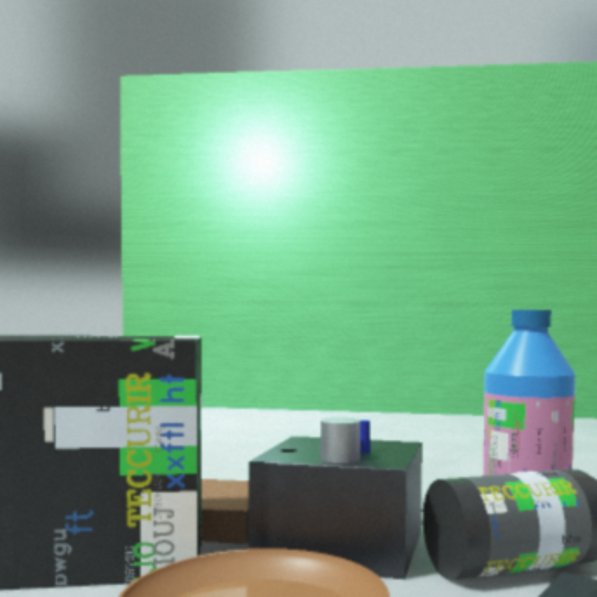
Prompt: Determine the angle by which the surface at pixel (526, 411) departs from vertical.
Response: About 0°

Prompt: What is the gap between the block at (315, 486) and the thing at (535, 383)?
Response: About 3 in

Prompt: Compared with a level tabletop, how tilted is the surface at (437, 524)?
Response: About 90°

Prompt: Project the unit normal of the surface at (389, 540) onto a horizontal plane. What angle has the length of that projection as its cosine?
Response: About 0°

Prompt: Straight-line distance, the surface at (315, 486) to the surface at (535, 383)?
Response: About 8 in

